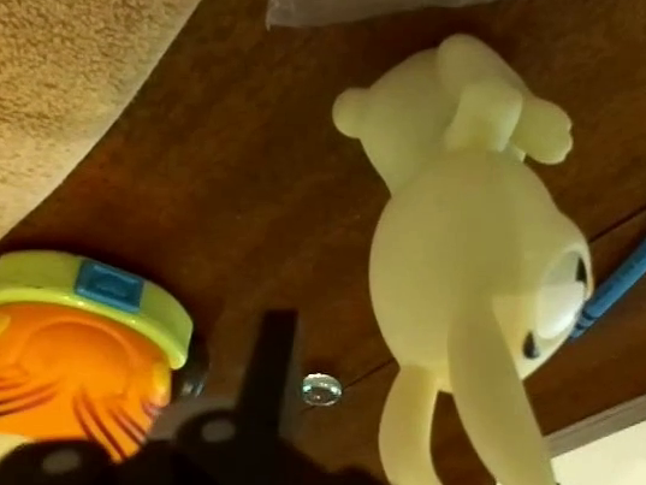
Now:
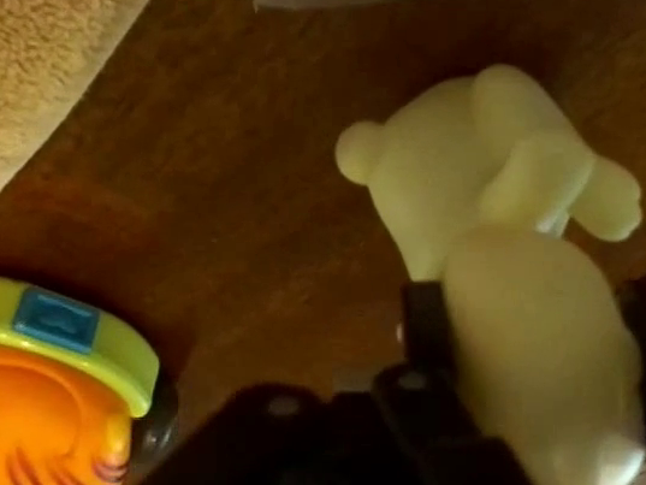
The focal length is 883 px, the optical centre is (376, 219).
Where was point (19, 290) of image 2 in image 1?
[78, 262]
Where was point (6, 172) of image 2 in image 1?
[70, 162]
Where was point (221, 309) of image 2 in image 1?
[245, 276]
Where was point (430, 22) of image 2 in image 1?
[403, 33]
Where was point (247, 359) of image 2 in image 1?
hidden
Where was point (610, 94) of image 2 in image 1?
[549, 86]
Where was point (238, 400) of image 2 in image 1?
on the gripper
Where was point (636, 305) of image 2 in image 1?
moved
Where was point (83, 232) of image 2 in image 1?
[131, 212]
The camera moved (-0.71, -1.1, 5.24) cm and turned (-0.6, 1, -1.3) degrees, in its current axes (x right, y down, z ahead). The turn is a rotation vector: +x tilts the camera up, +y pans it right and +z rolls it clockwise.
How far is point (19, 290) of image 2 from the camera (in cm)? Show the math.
Same point in image 1: (78, 262)
Lens distortion: small
Corrected for the turn = (78, 262) rotated by (0.6, -1, 1.3) degrees = (60, 246)
Disparity in y = 246 - 290 = -44 px
Pixels from centre = 246 - 219 = 27 px
Depth = (focal length * move down - pixels from centre * move ahead) / disparity = (883 * (-1.1) - 27 * 5.24) / (-44) = (-971.3 - 141.48) / (-44) = -1112.78 / (-44) = 25.3 cm
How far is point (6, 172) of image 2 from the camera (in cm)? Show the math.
Same point in image 1: (70, 162)
Lens distortion: small
Corrected for the turn = (70, 162) rotated by (0.6, -1, 1.3) degrees = (54, 145)
Disparity in x = 54 - 6 = 48 px
Pixels from centre = 54 - 376 = -322 px
Depth = (focal length * move right - pixels from centre * move ahead) / disparity = (883 * (-0.71) - (-322) * 5.24) / 48 = (-626.93 - (-1687.28)) / 48 = 1060.35 / 48 = 22.1 cm
